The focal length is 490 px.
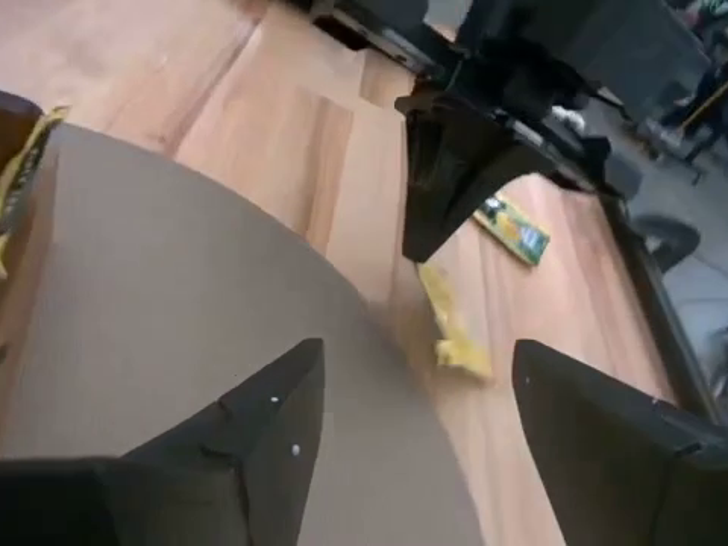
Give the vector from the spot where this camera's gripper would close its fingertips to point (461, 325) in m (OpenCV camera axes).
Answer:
(0.045, 0.012, 0.185)

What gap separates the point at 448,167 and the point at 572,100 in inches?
2.43

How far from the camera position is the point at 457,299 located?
0.307 meters

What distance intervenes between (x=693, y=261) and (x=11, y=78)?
363.7 centimetres

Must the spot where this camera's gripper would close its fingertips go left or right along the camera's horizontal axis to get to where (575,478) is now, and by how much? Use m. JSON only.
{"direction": "right", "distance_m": 0.021}

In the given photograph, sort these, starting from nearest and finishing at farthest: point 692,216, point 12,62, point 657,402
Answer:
point 657,402, point 12,62, point 692,216

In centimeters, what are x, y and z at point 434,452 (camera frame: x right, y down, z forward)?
(3.3, 8.4, 22.7)

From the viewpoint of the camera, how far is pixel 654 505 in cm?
6.1

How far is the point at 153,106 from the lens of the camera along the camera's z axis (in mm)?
278

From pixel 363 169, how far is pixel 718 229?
4.411 m

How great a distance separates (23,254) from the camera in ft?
0.476

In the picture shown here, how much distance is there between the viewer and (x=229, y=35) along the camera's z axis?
361 mm

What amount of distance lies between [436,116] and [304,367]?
0.165m

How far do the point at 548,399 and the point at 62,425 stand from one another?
0.154m

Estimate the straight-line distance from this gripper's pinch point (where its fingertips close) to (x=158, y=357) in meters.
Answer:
0.126

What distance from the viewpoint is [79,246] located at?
8.01 inches

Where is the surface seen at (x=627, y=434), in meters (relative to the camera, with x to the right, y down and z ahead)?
(0.036, 0.022, 0.066)

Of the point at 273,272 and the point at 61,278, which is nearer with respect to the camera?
the point at 61,278

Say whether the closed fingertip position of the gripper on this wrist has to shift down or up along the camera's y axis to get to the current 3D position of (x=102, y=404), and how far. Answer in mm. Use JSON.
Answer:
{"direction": "down", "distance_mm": 27}

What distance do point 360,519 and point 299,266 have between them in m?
0.123

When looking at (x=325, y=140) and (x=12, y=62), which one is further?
(x=325, y=140)

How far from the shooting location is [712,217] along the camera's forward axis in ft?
12.671

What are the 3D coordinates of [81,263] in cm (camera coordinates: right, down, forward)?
(-11.3, -0.4, 19.9)

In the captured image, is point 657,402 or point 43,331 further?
point 43,331

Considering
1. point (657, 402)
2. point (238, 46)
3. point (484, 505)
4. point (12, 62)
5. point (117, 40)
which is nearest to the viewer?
point (657, 402)

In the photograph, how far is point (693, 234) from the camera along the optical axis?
489mm

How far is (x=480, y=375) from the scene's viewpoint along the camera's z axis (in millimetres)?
276
